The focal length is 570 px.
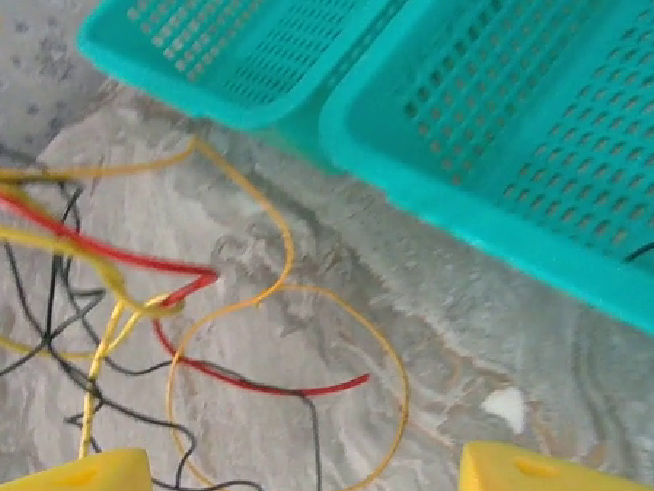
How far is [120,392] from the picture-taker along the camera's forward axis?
1.223 feet

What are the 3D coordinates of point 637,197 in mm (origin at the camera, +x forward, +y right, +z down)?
(290, 154, -24)

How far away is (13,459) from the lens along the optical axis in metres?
0.38

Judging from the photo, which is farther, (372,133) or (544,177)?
(544,177)

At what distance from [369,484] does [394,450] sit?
2.0 centimetres

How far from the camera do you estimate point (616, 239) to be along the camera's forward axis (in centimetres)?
28.6

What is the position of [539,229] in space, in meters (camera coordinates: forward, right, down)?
(0.192, 0.070, -0.005)

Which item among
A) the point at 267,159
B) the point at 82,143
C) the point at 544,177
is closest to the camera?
the point at 544,177

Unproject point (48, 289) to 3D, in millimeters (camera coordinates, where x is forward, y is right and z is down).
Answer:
(460, -232, 36)

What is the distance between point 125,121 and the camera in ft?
1.77

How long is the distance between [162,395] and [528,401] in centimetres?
21.9

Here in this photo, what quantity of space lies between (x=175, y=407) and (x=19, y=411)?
14.5 cm

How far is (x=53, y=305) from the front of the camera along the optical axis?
1.466 feet

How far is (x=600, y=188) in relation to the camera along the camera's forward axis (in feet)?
0.98

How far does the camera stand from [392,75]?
27.2cm

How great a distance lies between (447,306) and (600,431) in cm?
9.3

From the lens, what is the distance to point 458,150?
315 mm

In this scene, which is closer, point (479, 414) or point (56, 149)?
point (479, 414)

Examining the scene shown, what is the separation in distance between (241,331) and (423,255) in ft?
0.40

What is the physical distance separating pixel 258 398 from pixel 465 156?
0.18 m

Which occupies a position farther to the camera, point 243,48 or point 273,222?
point 243,48

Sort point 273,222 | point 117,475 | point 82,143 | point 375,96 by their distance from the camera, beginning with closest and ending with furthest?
point 117,475, point 375,96, point 273,222, point 82,143

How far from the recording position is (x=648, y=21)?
34.0 centimetres
